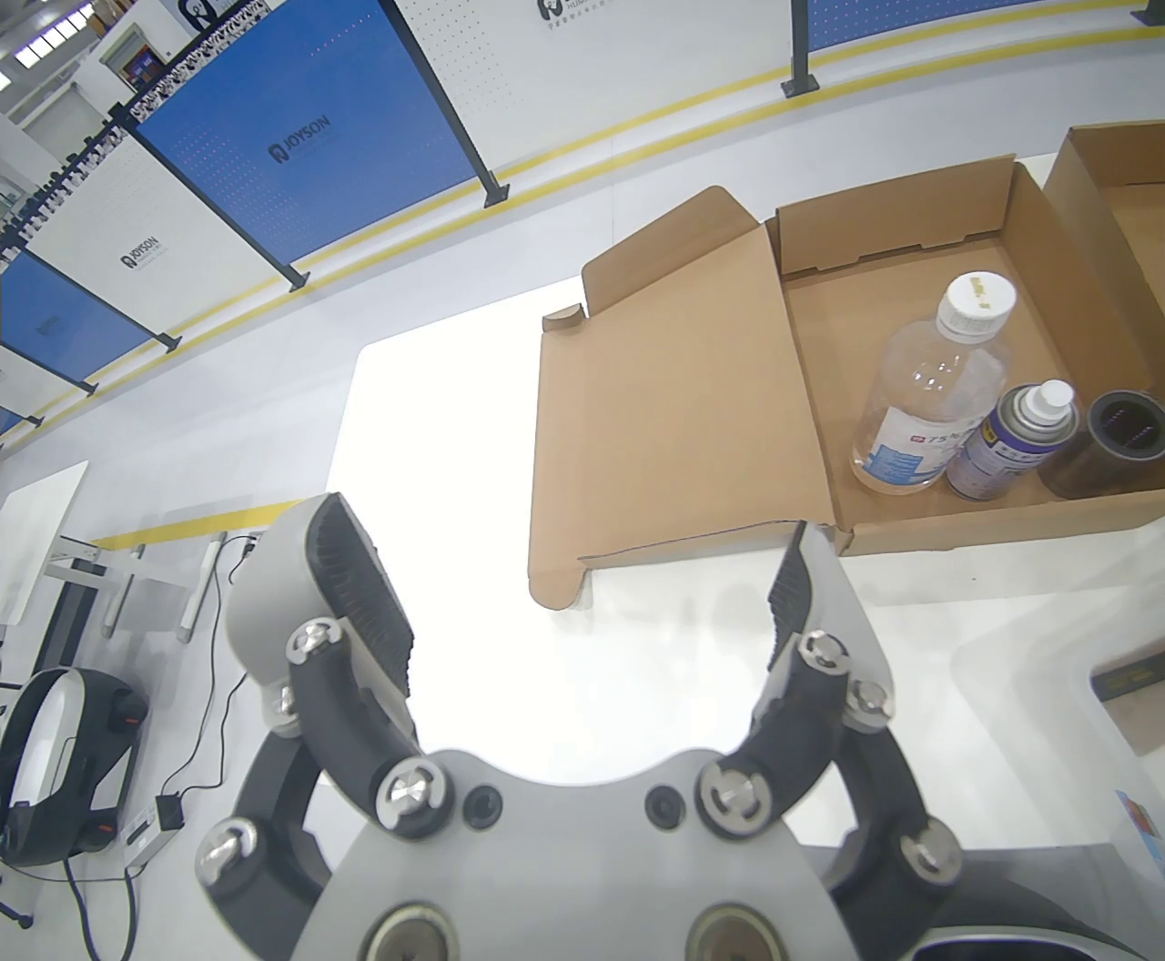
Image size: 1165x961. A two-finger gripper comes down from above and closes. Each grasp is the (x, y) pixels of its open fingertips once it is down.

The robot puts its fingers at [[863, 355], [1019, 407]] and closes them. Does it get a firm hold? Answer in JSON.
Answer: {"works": false, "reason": "slips"}

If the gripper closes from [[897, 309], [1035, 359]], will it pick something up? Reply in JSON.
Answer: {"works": true}

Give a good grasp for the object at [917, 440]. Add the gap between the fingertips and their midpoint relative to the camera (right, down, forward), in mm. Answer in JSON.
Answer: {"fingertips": [[892, 322], [1028, 363]], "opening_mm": 67, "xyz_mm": [201, -83, 217]}

